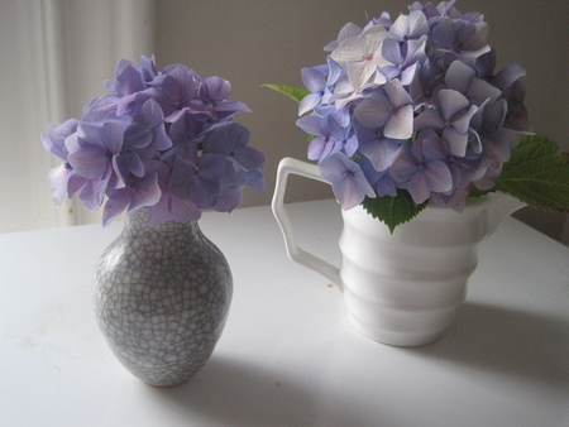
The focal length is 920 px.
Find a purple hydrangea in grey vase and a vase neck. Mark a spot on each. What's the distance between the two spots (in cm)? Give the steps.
Purple hydrangea in grey vase: at (163, 204), depth ≈ 55.0 cm
Vase neck: at (162, 229), depth ≈ 58.2 cm
Gap across the image ≈ 1.7 cm
Depth gap = 58.2 − 55.0 = 3.2 cm
Total distance = √(gap across the image² + depth gap²) = √(1.7² + 3.2²) = 3.6 cm
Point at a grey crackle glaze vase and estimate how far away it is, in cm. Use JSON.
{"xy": [162, 298], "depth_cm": 57.1}
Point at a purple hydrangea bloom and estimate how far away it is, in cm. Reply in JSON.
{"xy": [156, 145], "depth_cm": 53.7}
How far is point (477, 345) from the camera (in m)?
0.707
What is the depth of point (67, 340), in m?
0.673
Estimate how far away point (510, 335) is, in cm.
72.5
